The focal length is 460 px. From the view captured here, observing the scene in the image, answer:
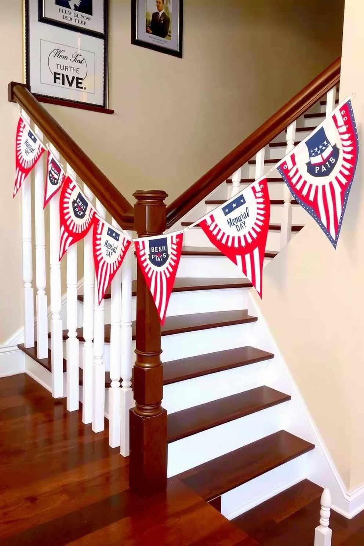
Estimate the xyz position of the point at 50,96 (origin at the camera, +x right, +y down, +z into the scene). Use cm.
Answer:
(-71, -96, 251)

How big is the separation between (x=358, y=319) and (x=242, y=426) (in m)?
0.68

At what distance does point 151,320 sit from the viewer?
1.59 metres

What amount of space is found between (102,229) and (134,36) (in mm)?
1680

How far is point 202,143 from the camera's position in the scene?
3.31 m

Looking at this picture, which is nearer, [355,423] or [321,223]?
[321,223]

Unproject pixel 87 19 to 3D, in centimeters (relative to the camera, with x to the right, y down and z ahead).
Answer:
(-53, -142, 258)

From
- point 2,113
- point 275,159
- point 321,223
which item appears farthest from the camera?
point 275,159

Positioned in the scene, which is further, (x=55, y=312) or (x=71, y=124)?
(x=71, y=124)

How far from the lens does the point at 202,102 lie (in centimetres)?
325

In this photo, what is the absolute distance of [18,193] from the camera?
2.46 metres

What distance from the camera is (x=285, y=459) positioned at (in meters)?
1.98

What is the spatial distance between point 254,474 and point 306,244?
1.00 meters

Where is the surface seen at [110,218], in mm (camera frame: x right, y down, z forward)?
(-451, -342, 2900)

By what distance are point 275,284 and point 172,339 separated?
1.87ft

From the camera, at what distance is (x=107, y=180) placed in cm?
175

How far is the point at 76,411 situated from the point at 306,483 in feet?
3.63

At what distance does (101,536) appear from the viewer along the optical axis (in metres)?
1.36

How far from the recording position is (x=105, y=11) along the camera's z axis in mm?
2639

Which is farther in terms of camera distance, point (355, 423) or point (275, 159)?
point (275, 159)

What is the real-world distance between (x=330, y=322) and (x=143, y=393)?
921 millimetres

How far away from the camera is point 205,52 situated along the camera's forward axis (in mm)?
3203

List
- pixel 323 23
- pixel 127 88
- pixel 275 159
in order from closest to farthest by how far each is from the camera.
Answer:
1. pixel 127 88
2. pixel 275 159
3. pixel 323 23
